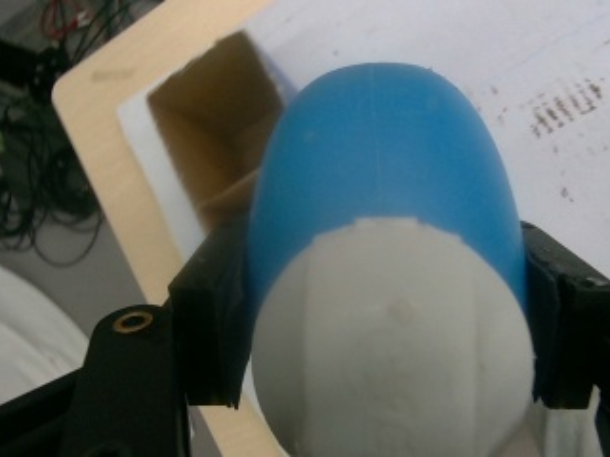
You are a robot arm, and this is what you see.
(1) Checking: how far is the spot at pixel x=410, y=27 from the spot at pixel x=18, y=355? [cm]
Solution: Roughly 150.3cm.
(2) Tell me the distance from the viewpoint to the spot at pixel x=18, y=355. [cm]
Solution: Maybe 135.7cm.
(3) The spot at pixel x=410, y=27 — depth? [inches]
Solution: It's about 17.1in away.
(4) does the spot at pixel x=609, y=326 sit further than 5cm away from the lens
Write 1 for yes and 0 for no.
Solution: 1
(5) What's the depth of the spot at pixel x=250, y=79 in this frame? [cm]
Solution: It's roughly 38.3cm from the lens.
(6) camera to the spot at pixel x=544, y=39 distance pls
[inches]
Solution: Approximately 15.7in.
